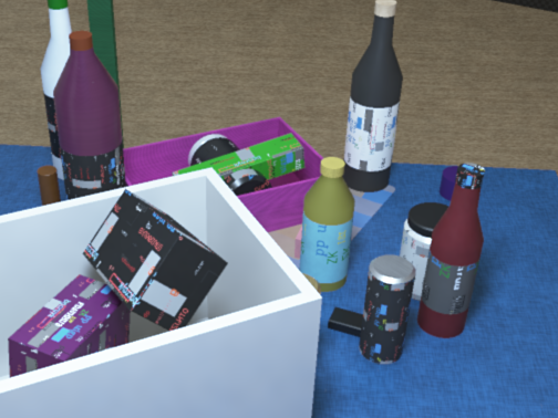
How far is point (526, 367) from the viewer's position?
1037mm

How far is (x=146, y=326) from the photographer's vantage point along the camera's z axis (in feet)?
3.41

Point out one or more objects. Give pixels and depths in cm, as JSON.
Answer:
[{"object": "box", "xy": [153, 262], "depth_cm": 79.0}, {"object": "cylinder", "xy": [49, 185], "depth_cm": 123.6}, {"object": "block", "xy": [345, 322], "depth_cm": 106.8}, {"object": "can", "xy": [386, 309], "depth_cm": 97.5}]

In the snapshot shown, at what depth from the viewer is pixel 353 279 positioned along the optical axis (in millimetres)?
1167

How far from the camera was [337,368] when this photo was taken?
3.343 ft

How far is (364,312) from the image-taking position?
3.298ft

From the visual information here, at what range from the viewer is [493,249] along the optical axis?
1240mm

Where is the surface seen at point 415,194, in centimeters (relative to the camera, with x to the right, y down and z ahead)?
(21.8, -2.4, 135.7)

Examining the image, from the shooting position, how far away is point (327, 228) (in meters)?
1.08

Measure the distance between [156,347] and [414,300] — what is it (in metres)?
0.50

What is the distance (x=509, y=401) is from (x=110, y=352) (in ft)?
1.66

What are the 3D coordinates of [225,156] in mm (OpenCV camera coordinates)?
(-81, -79, 1253)

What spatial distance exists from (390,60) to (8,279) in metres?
0.65

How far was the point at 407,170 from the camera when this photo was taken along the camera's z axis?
55.78 inches

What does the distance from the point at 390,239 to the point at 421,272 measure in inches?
6.10
